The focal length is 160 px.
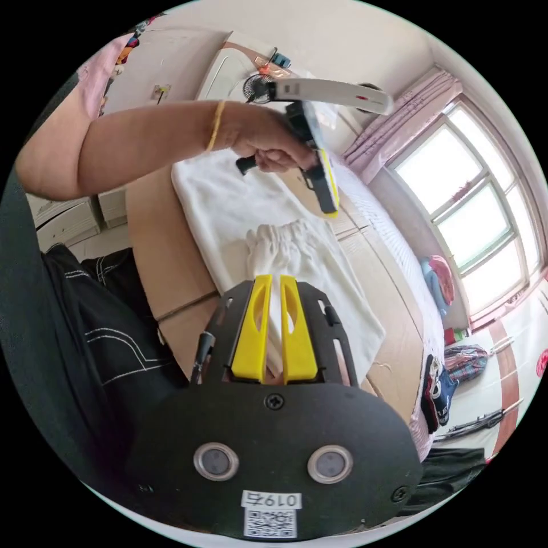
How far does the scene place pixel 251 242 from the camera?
27.2cm

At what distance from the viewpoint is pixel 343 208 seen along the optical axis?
0.721 meters

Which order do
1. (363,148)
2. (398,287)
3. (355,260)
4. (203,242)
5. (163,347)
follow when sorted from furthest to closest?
(363,148) > (398,287) > (355,260) > (203,242) > (163,347)

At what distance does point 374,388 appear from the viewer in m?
0.311

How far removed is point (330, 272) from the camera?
358mm

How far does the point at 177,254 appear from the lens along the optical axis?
0.759ft

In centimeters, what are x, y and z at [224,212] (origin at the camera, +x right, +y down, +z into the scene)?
(-10.3, -13.2, 29.3)

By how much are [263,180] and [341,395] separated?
1.575 ft

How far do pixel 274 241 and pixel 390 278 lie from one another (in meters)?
0.675

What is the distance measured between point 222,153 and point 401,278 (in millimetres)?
1038

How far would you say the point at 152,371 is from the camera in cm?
15.1

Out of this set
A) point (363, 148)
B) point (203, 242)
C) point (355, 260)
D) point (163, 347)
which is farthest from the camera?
point (363, 148)

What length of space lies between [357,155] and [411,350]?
2408 mm

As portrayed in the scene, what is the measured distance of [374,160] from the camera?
1560 millimetres

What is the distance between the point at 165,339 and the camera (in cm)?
18.0

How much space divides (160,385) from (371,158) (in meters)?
2.714

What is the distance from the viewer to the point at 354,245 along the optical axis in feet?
1.881

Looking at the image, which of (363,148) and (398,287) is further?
(363,148)

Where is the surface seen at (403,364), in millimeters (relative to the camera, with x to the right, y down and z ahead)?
(466, 310, 423)

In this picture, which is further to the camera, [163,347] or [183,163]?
[183,163]

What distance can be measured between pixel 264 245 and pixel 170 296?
0.539 feet

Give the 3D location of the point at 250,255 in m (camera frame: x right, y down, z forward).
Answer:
(-0.042, -0.040, 0.264)

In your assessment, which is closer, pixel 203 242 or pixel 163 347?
pixel 163 347
